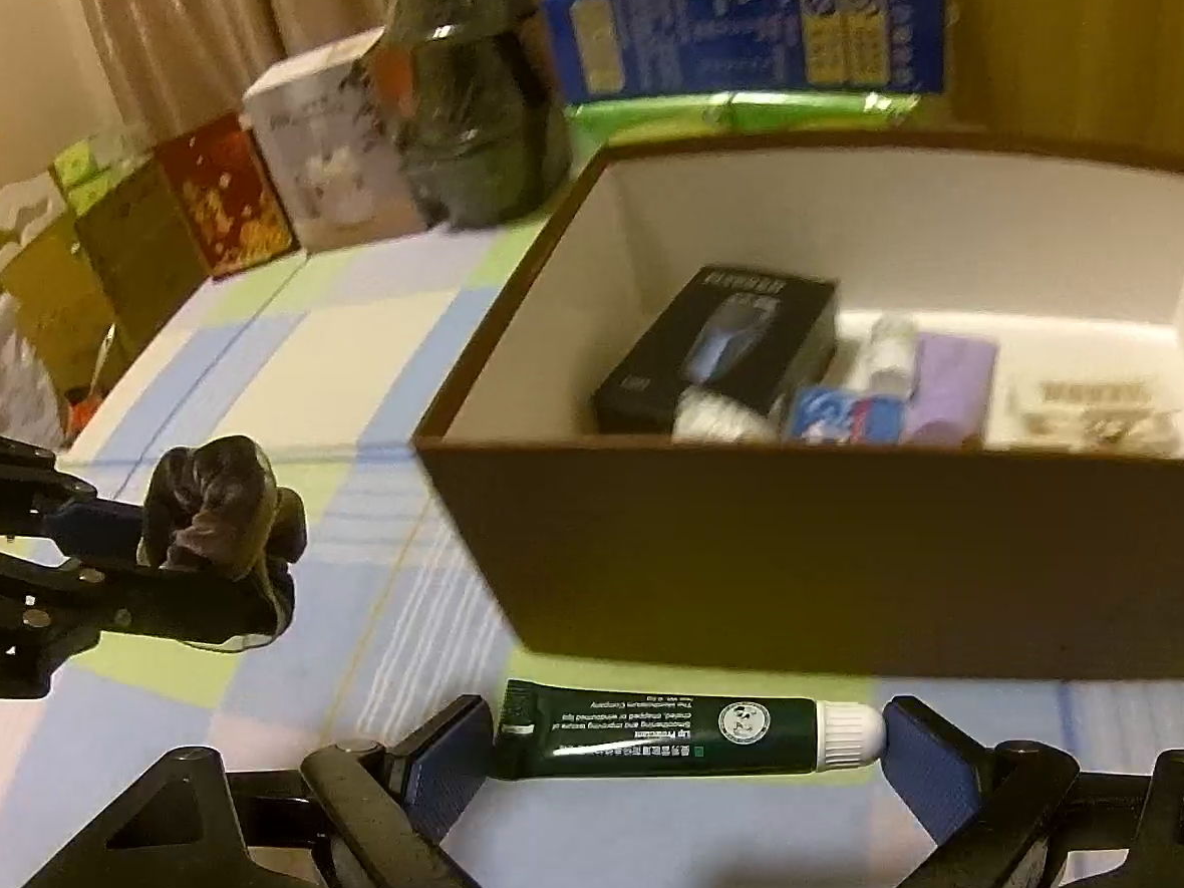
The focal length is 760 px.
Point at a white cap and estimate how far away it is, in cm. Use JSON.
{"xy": [849, 735], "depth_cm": 13.3}
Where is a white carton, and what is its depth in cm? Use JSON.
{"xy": [319, 135], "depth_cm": 52.8}
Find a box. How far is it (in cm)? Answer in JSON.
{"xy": [941, 577], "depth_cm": 22.4}
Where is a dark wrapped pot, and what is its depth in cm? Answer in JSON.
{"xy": [470, 85], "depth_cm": 48.9}
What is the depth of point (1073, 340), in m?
0.387
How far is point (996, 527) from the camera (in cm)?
20.3
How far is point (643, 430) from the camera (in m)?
0.337
